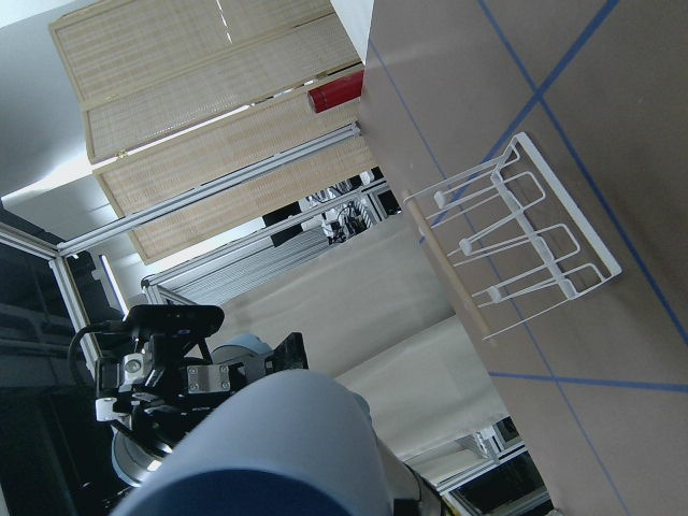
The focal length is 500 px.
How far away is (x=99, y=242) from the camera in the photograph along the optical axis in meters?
1.336

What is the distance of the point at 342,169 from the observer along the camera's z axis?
191.6 cm

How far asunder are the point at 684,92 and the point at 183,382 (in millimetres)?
493

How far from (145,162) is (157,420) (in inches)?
60.45

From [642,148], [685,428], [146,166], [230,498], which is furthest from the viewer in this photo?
[146,166]

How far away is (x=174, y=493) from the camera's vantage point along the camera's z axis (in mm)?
140

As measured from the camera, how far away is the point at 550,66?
1.870ft

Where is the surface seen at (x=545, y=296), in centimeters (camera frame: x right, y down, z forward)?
(33.6, 6.7, 82.8)

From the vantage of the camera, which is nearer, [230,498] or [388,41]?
[230,498]

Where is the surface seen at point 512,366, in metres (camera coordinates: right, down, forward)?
(0.376, 0.246, 1.111)

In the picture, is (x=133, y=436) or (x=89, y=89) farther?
(x=89, y=89)

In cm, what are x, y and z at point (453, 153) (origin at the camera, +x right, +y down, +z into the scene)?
(20.3, -19.2, 92.3)

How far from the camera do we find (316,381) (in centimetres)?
15.9

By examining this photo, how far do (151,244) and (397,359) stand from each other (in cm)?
97.7

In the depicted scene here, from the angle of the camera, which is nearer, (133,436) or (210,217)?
(133,436)

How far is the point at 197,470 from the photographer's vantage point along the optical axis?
10.9 centimetres

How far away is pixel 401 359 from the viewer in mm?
1781

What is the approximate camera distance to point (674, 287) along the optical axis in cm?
53.8

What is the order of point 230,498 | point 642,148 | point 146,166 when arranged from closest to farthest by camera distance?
point 230,498
point 642,148
point 146,166

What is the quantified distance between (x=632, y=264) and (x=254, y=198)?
1447 mm

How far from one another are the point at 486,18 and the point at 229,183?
0.888 m

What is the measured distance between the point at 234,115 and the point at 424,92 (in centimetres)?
107.4

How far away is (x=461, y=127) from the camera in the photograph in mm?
845
